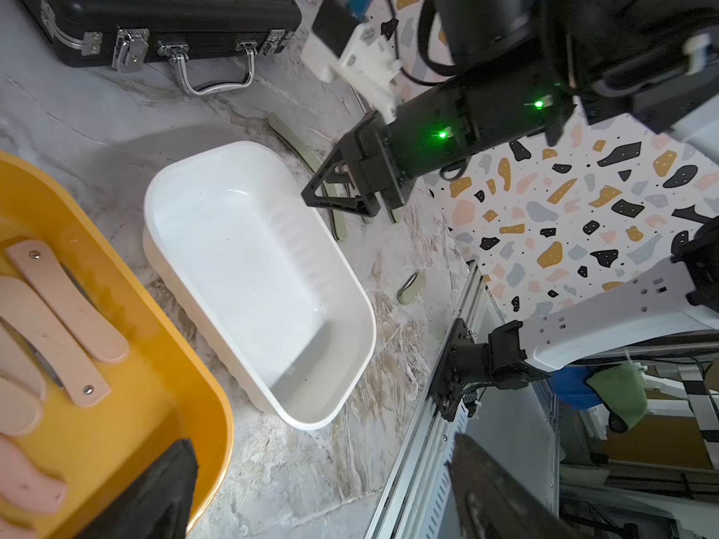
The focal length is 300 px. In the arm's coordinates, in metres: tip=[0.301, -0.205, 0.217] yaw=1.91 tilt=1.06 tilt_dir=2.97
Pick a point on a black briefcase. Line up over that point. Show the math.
Black briefcase: pixel (158, 23)
Where the gripper would land: (156, 430)
Gap right in the image ≈ -0.072 m
Gap up in the image ≈ 0.309 m
Image right, in the arm's axes = (cos(yaw), sin(yaw)) = (cos(1.91), sin(1.91)) = (-0.333, 0.943)
Image up, in the arm's axes = (-sin(yaw), cos(yaw)) = (-0.943, -0.333)
Move = gap right × image right + gap up × image up = -0.072 × (-0.333, 0.943) + 0.309 × (-0.943, -0.333) = (-0.267, -0.171) m
New position = tip + move = (0.301, -0.205) + (-0.267, -0.171) = (0.034, -0.376) m
Distance to move = √((-0.267)² + (-0.171)²) = 0.317 m
Lined up to begin with (within 0.02 m)? 0.317 ≥ 0.02, so no
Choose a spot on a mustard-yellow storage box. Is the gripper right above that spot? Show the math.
Mustard-yellow storage box: pixel (219, 419)
Where the gripper would land: (156, 430)
Gap right in the image ≈ 0.028 m
Gap up in the image ≈ 0.007 m
Image right, in the arm's axes = (cos(yaw), sin(yaw)) = (cos(1.91), sin(1.91)) = (-0.333, 0.943)
Image up, in the arm's axes = (-sin(yaw), cos(yaw)) = (-0.943, -0.333)
Move = gap right × image right + gap up × image up = 0.028 × (-0.333, 0.943) + 0.007 × (-0.943, -0.333) = (-0.016, 0.024) m
New position = tip + move = (0.301, -0.205) + (-0.016, 0.024) = (0.285, -0.181) m
Distance to move = √((-0.016)² + 0.024²) = 0.029 m
Lined up (within 0.02 m)? 0.029 ≥ 0.02, so no
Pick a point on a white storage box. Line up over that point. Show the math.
White storage box: pixel (158, 196)
Where the gripper would land: (156, 430)
Gap right in the image ≈ -0.040 m
Gap up in the image ≈ 0.156 m
Image right, in the arm's axes = (cos(yaw), sin(yaw)) = (cos(1.91), sin(1.91)) = (-0.333, 0.943)
Image up, in the arm's axes = (-sin(yaw), cos(yaw)) = (-0.943, -0.333)
Move = gap right × image right + gap up × image up = -0.040 × (-0.333, 0.943) + 0.156 × (-0.943, -0.333) = (-0.134, -0.090) m
New position = tip + move = (0.301, -0.205) + (-0.134, -0.090) = (0.167, -0.295) m
Distance to move = √((-0.134)² + (-0.090)²) = 0.161 m
Lined up to begin with (within 0.02 m)? 0.161 ≥ 0.02, so no
